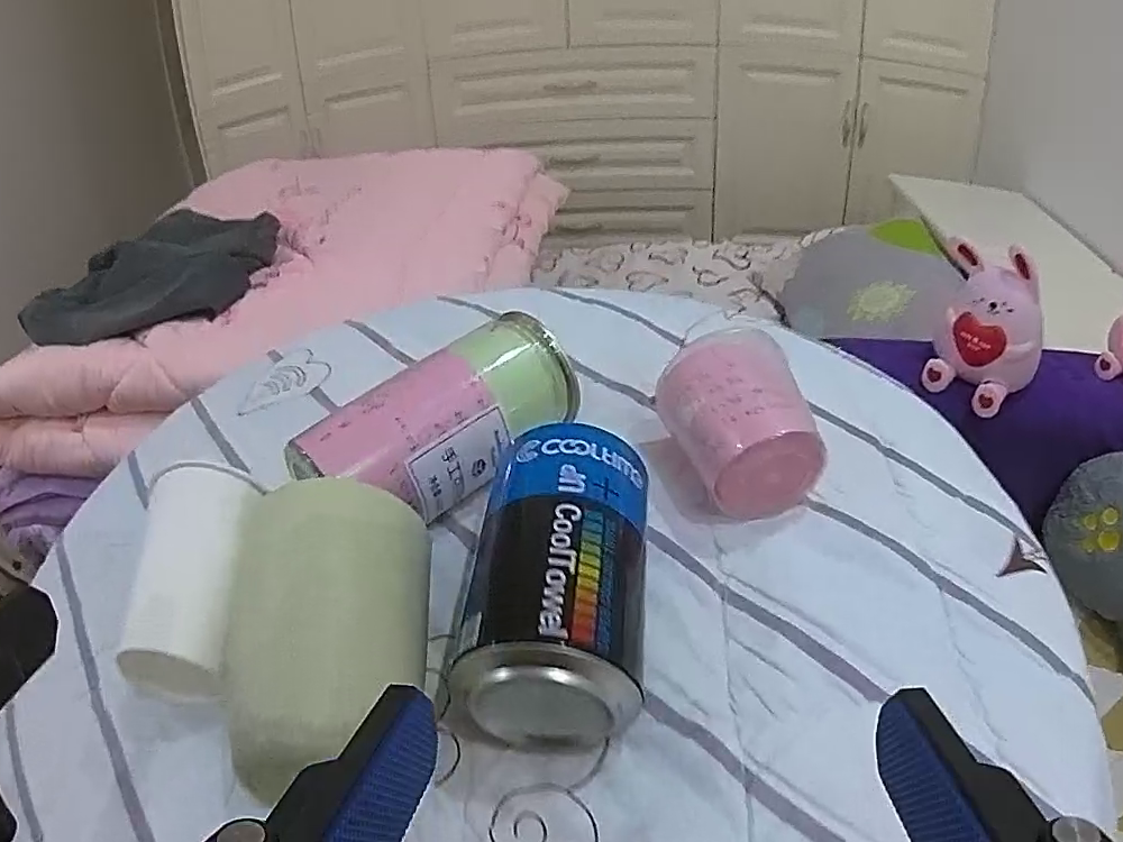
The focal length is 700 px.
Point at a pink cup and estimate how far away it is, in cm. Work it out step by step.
Location: (731, 404)
Endpoints: (694, 340), (793, 505)
Size in the image = √((793 − 694)² + (505 − 340)²) = 192 px
True size ≈ 8.8 cm
Depth = focal length × true size / size in the image = 700 × 8.8 / 192 = 32.1 cm
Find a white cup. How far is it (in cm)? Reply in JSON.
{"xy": [175, 622], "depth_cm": 21.5}
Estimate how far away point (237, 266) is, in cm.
85.1
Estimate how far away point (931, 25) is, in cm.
143.5
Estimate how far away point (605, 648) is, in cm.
20.6
